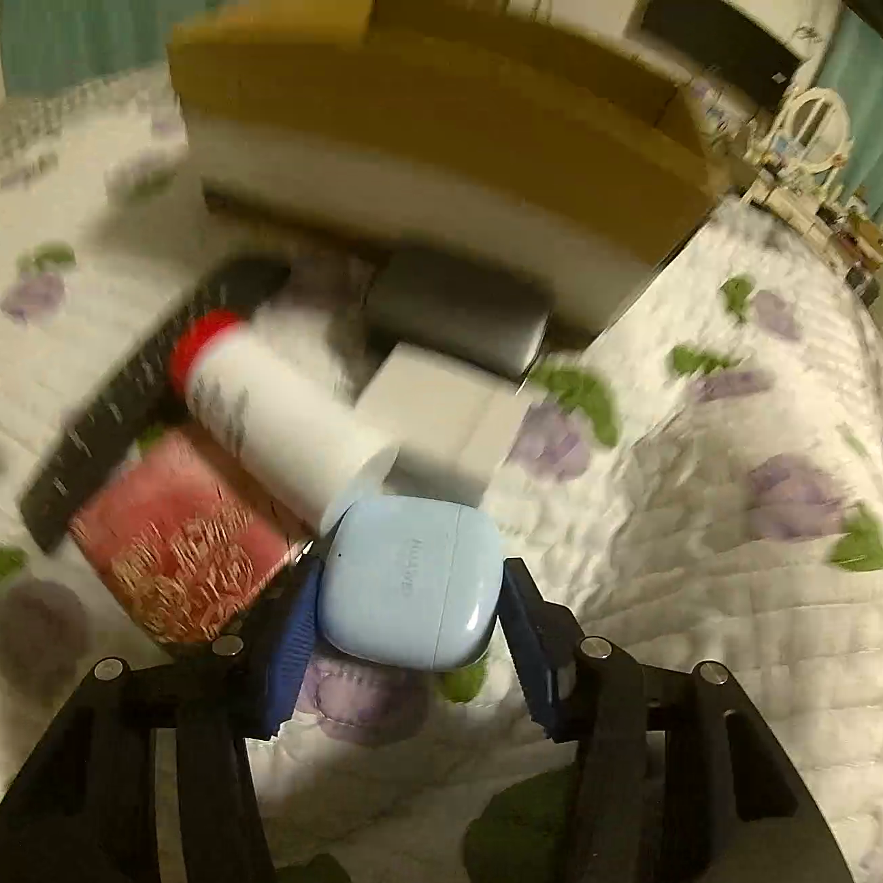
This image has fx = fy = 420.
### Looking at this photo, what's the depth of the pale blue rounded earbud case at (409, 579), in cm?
9.9 centimeters.

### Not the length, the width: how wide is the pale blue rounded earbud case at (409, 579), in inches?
1.8 inches.

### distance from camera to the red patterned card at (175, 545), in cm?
11.3 centimeters.

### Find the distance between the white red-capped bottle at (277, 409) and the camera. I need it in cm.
10.9 centimeters.

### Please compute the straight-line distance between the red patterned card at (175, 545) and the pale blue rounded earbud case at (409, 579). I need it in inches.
2.9 inches.

